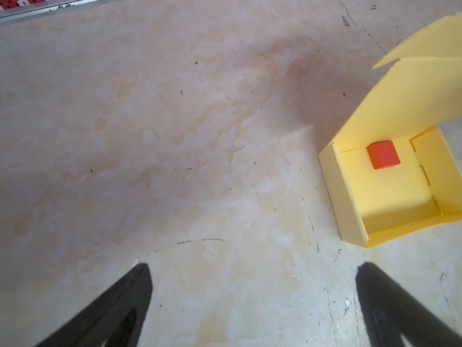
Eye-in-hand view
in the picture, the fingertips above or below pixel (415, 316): above
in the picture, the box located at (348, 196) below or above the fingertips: above
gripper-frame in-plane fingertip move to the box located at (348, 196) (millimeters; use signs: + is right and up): 101, -51
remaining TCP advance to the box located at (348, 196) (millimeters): 121
